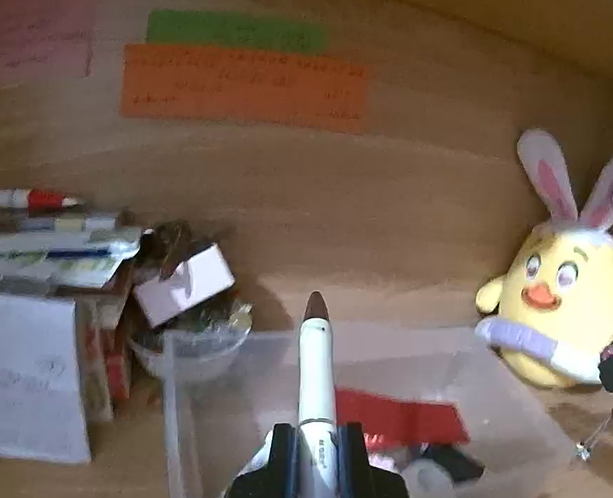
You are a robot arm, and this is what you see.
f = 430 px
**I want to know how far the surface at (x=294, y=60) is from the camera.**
13.6 inches.

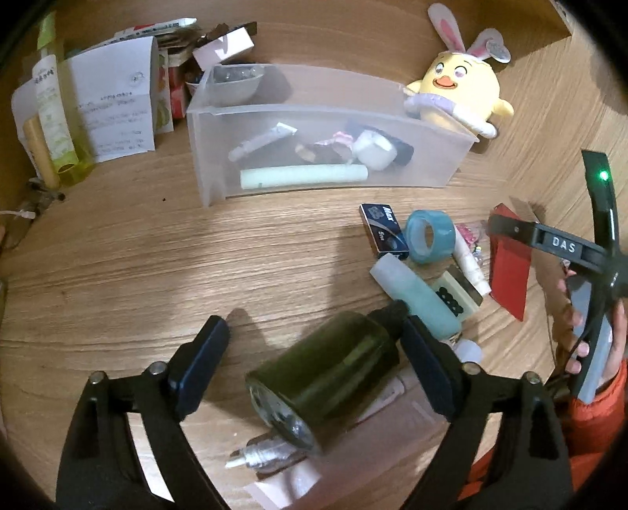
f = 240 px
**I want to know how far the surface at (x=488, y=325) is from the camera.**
5.7 inches.

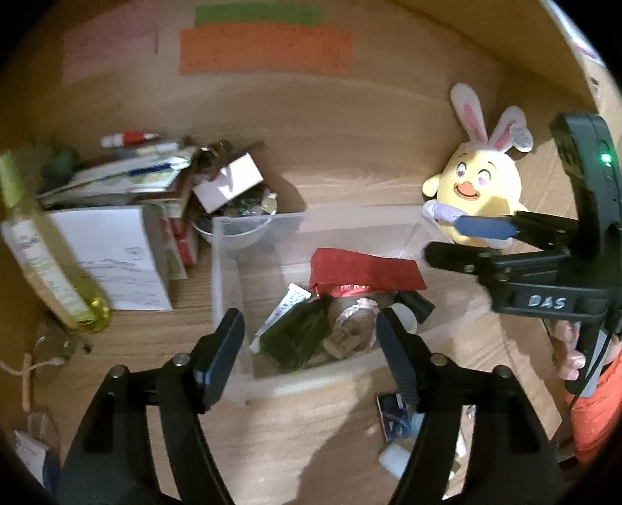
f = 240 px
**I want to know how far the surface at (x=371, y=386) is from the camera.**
7.8 inches.

